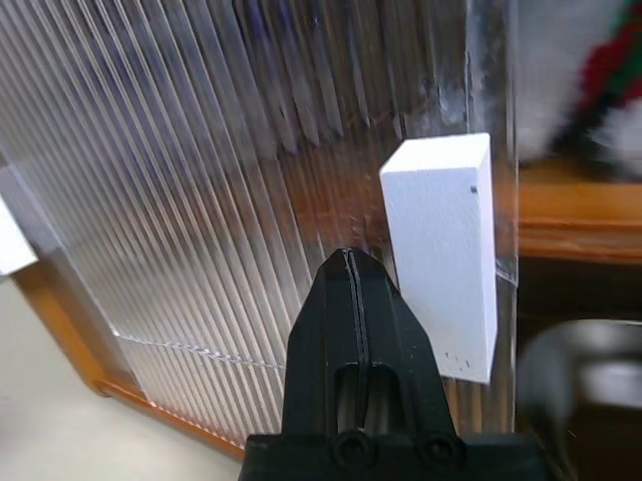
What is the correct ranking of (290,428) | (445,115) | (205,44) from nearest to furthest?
1. (290,428)
2. (445,115)
3. (205,44)

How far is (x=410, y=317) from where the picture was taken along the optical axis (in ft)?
0.259

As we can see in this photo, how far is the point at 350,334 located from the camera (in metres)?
0.074

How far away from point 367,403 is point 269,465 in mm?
19

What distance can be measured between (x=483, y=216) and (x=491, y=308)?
0.084ft

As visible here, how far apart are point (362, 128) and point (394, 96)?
14 mm

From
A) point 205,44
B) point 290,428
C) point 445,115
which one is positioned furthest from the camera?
point 205,44

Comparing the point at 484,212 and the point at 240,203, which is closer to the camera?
the point at 484,212

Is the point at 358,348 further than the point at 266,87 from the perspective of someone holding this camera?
No

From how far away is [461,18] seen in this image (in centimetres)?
9.0

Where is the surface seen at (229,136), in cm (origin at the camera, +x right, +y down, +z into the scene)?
(-3.3, -3.9, 14.9)

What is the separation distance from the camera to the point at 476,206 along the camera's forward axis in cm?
7.6

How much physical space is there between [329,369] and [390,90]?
0.072 m

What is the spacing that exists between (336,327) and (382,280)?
1.9cm

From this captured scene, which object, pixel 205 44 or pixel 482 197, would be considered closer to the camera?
pixel 482 197

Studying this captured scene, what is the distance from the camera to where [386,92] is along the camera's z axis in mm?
103

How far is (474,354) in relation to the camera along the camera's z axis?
0.313 ft

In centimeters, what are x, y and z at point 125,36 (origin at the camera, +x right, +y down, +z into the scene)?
(-7.5, -8.0, 15.4)

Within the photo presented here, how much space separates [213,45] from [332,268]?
9.0cm

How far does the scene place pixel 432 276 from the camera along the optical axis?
0.087 m

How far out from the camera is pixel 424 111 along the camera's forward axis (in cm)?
9.9

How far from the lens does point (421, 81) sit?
96 millimetres

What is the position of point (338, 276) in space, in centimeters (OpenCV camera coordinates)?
(0.5, 0.8, 9.2)
